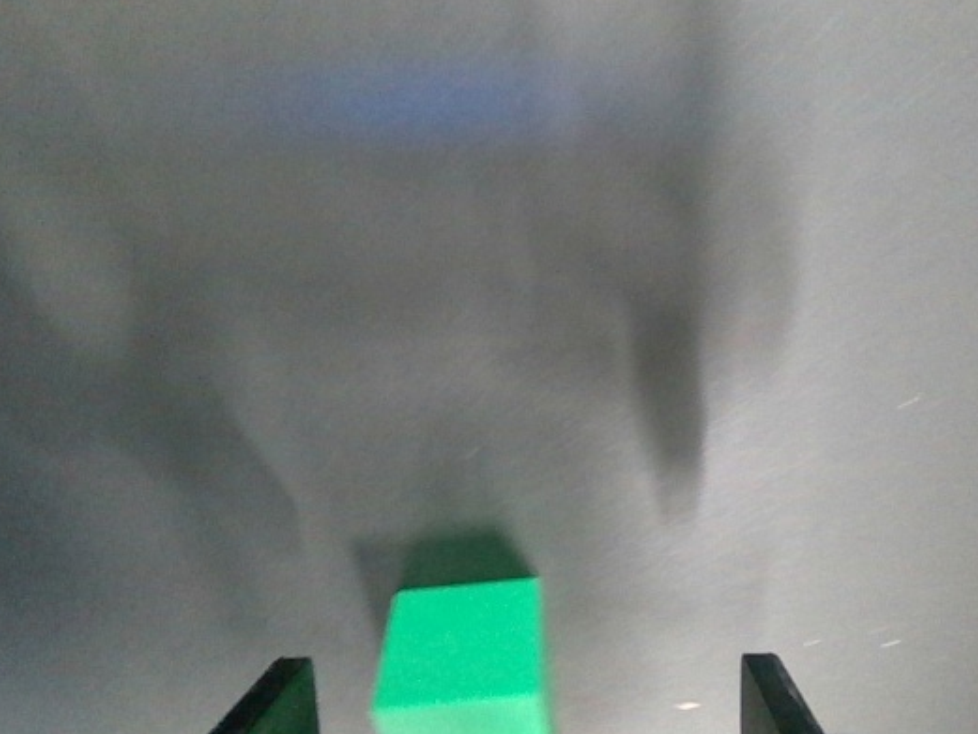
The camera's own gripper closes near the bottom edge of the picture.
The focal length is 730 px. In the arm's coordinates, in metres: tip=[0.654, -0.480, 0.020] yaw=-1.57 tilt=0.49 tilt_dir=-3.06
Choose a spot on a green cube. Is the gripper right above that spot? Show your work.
Green cube: at (464, 693)
Where the gripper would land: (530, 703)
Offset right in the picture ≈ -0.011 m
Offset up in the picture ≈ 0.024 m
Picture right, in the arm's axes = (cos(yaw), sin(yaw)) = (cos(-1.57), sin(-1.57)) = (0.001, -1.000)
Picture up, in the arm's axes = (-sin(yaw), cos(yaw)) = (1.000, 0.001)
Move = offset right * picture right + offset up * picture up = -0.011 * (0.001, -1.000) + 0.024 * (1.000, 0.001) = (0.024, 0.011) m
Target = tip + move = (0.654, -0.480) + (0.024, 0.011) = (0.678, -0.469) m
Distance to move = sqrt(0.024^2 + 0.011^2) = 0.026 m
Lined up (within 0.02 m)? 0.026 >= 0.02, so no
